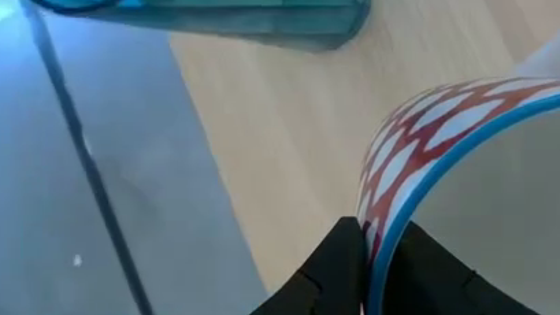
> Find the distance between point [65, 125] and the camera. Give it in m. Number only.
1.886
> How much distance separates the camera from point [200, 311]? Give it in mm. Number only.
1582
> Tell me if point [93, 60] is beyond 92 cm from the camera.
Yes.
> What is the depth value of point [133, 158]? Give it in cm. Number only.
171.3
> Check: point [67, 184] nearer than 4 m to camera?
Yes.
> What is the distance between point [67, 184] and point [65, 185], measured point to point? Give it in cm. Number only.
1.8
